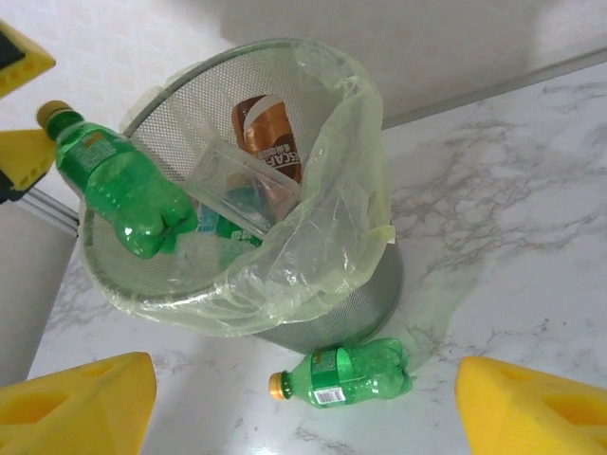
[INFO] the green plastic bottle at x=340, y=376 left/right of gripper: Right.
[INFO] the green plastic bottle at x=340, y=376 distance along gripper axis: 22.4 cm.
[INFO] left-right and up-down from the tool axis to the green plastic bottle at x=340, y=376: Right 3.6 cm, then down 23.2 cm.
